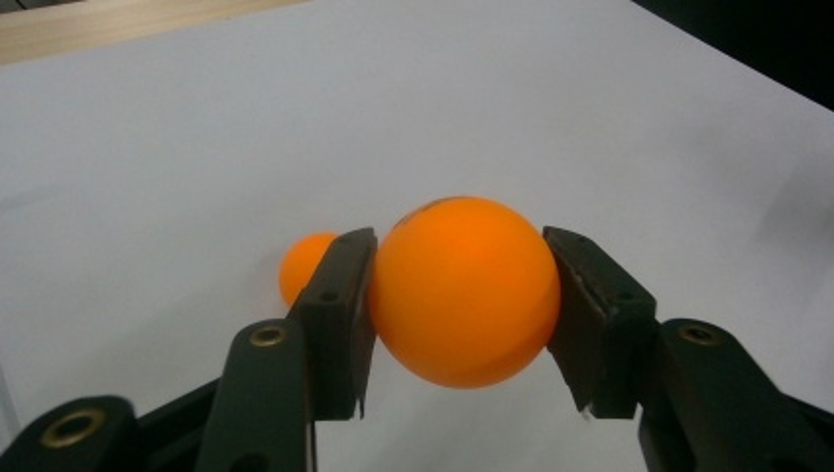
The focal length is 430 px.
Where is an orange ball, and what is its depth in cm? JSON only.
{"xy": [465, 299], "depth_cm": 6.9}
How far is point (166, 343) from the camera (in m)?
0.183
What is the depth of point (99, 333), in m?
0.181
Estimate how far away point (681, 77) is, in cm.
38.5
